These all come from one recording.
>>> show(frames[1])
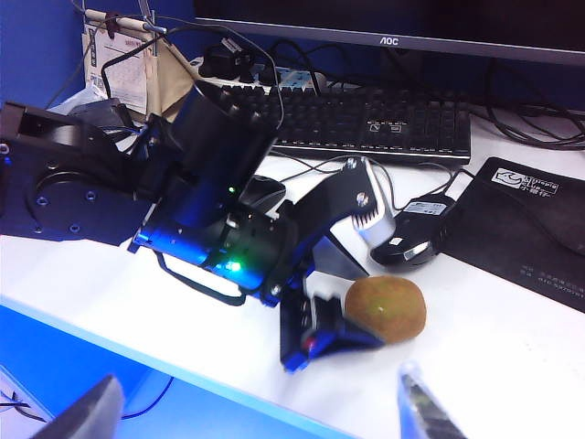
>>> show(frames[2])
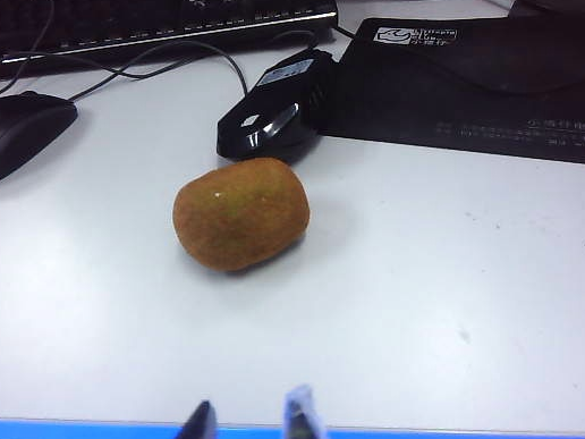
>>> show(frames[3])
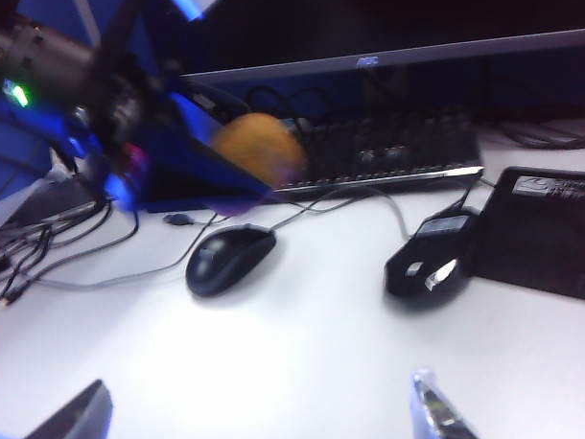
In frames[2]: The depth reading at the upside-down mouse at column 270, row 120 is 31.5 centimetres.
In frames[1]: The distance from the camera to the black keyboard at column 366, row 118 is 60.3 centimetres.
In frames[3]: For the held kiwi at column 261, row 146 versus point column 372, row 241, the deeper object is point column 372, row 241.
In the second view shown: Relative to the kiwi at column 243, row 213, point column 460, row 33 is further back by 21.3 centimetres.
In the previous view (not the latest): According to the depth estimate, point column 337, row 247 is 29.0 centimetres from the camera.
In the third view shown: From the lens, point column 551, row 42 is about 44.5 centimetres away.
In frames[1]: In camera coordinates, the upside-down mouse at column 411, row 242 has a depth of 41.1 centimetres.
